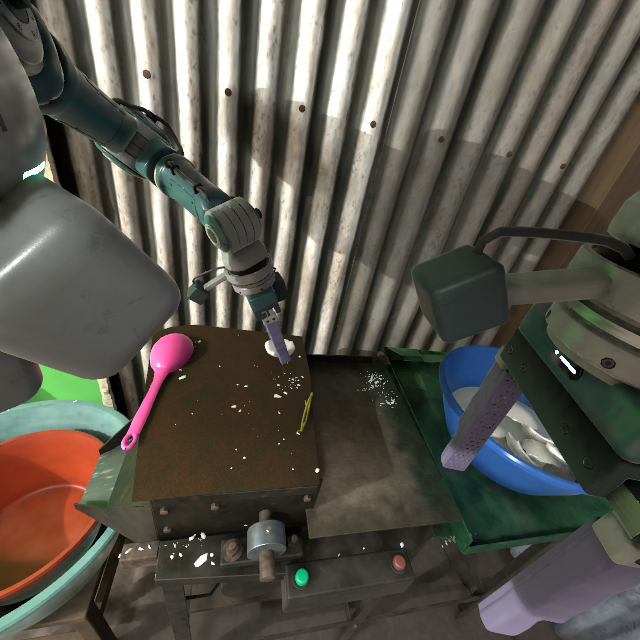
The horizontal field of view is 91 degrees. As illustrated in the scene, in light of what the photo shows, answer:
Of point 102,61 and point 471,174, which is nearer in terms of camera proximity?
point 102,61

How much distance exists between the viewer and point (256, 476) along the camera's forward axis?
405 millimetres

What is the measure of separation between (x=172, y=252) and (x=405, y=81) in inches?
26.07

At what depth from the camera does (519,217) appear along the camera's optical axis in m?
0.904

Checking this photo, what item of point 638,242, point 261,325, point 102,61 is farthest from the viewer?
point 261,325

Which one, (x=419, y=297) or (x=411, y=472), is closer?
(x=419, y=297)

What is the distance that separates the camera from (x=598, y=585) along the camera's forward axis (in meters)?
0.117

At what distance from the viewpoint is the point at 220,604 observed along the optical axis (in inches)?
30.25

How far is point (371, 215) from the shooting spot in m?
0.822

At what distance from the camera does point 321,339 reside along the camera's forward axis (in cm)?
101.3

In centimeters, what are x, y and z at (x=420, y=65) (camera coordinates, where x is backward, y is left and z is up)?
(-64.8, -20.9, 53.0)

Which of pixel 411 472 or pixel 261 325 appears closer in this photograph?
pixel 411 472

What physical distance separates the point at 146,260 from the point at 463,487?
64.9cm

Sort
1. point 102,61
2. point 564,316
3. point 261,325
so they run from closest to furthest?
point 564,316 < point 102,61 < point 261,325

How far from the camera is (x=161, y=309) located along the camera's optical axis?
0.550 ft

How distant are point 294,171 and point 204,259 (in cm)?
31.8

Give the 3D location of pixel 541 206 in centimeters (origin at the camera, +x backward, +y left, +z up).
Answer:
(-87.7, -62.4, 32.0)

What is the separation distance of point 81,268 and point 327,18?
731mm

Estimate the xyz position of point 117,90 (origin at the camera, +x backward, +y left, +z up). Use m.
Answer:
(-0.591, 0.384, 0.436)

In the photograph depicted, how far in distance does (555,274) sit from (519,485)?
60.2cm

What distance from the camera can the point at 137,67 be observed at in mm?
581

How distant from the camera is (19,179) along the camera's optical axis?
137mm

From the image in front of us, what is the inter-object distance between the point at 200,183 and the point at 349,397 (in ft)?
1.563
